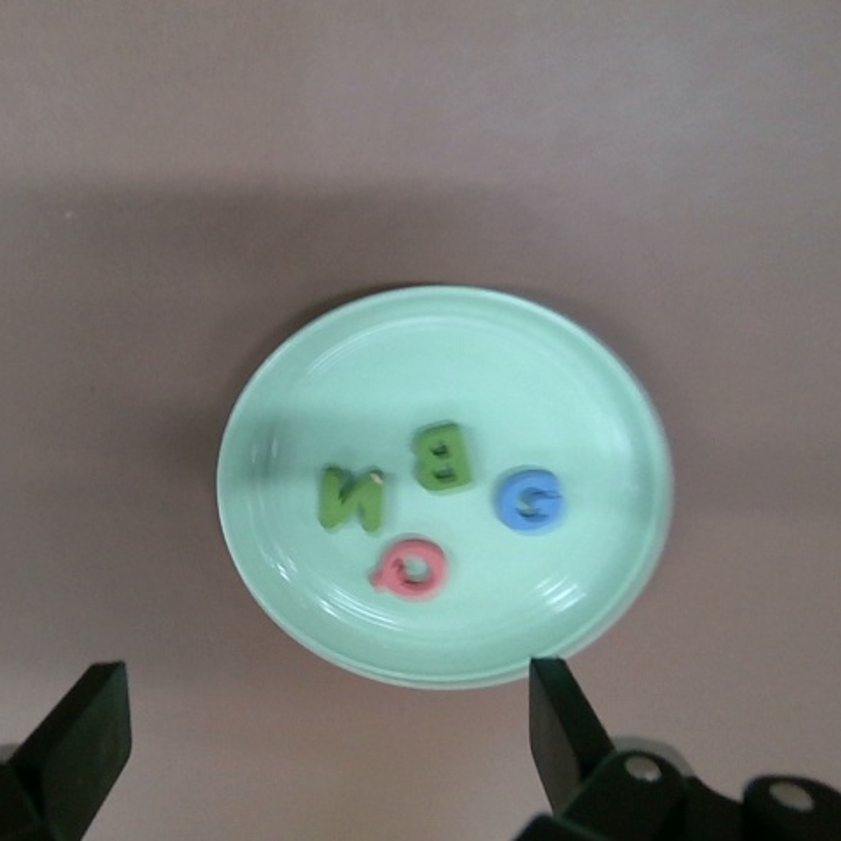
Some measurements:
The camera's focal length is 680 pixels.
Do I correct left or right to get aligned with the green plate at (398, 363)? That's right.
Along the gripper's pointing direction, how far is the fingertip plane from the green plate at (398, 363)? Roughly 5.7 inches ahead of the tips.
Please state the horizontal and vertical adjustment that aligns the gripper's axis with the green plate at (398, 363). You'd move 0.9 inches to the right and 2.7 inches up.
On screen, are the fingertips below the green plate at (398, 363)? Yes.
